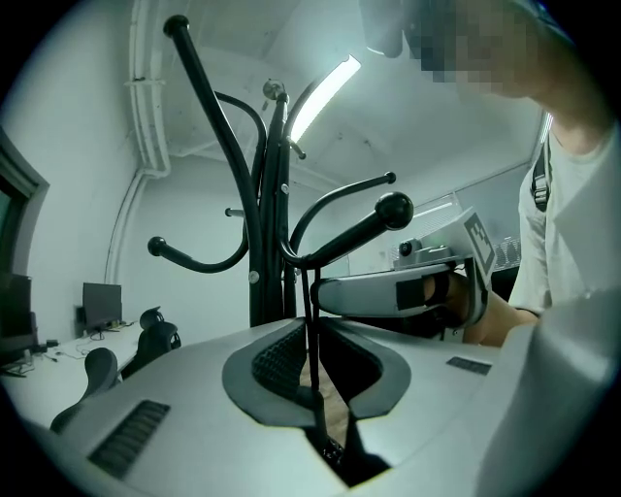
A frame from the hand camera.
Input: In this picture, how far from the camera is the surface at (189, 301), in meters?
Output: Approximately 1.61m
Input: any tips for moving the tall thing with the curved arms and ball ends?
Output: Hold it by the central pole and keep it upright so it doesn't tip or catch on anything with its arms.
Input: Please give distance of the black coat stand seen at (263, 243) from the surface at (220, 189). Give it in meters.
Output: Approximately 2.69m
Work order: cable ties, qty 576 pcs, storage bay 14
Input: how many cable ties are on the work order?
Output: The work order lists 576 pcs of cable ties.
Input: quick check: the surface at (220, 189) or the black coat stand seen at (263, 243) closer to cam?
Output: The black coat stand seen at (263, 243)
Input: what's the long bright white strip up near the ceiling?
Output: It's a ceiling light that's switched on.
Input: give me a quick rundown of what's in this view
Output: It's a fisheye view of a white-walled office, with a pale gripper in the foreground and a black stand with curved, ball-tipped arms in the middle. A person in a white sleeveless top is on the right, with a second device at their hand. Desks with monitors and dark chairs are on the left.
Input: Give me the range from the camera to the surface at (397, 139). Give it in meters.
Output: Approximately 2.08m
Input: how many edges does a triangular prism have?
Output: 9 edges
